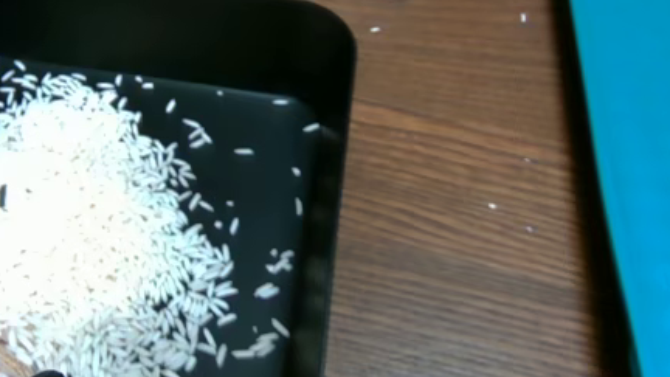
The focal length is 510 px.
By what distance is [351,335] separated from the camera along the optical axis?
16.1 centimetres

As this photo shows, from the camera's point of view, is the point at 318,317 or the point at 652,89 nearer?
the point at 318,317

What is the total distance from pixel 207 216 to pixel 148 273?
29 millimetres

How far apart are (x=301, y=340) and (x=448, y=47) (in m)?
0.170

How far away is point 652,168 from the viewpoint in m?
0.218

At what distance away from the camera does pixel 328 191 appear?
0.547ft

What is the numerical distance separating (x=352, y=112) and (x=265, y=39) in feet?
0.158

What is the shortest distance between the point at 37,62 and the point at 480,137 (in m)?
0.191

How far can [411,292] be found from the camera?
173 millimetres

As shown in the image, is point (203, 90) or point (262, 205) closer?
point (262, 205)

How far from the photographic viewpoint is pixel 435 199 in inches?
7.80

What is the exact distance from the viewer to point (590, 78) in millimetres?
234

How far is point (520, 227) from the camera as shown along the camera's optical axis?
195 mm

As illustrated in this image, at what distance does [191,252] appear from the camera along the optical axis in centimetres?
16.8

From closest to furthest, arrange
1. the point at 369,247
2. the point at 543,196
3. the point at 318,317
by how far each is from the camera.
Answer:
the point at 318,317 < the point at 369,247 < the point at 543,196

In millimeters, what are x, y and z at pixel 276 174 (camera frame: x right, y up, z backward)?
(-22, 5, -193)

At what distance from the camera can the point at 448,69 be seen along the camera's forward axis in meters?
0.245

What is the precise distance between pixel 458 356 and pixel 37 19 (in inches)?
7.99

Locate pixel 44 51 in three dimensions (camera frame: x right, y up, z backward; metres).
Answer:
(-0.121, 0.057, -0.209)

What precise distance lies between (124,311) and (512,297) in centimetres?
13.0

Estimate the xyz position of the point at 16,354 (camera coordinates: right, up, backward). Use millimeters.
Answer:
(-94, -49, -141)

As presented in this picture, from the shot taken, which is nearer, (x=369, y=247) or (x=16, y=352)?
(x=16, y=352)

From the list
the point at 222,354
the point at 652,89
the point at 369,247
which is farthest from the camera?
the point at 652,89
